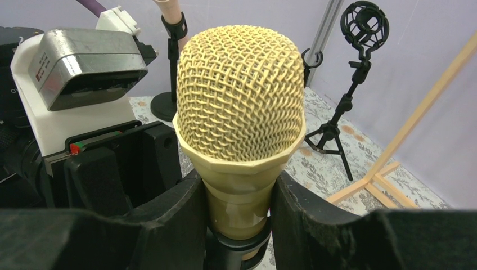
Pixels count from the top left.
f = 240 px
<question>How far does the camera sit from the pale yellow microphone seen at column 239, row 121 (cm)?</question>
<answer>7.4</answer>
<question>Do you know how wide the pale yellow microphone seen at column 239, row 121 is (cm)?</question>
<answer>4.6</answer>
